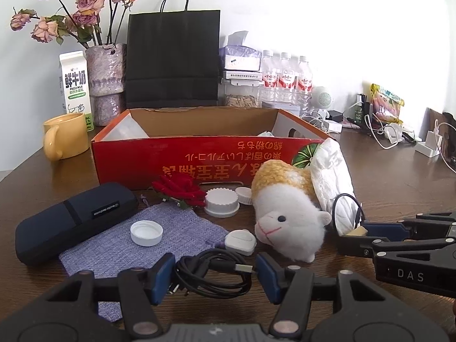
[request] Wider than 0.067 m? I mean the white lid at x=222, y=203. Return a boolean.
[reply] False
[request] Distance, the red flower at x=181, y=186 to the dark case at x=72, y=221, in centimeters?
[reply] About 12 cm
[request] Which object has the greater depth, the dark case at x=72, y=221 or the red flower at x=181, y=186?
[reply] The red flower
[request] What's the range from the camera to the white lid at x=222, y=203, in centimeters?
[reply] About 25 cm
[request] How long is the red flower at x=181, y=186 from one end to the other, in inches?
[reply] About 2 in
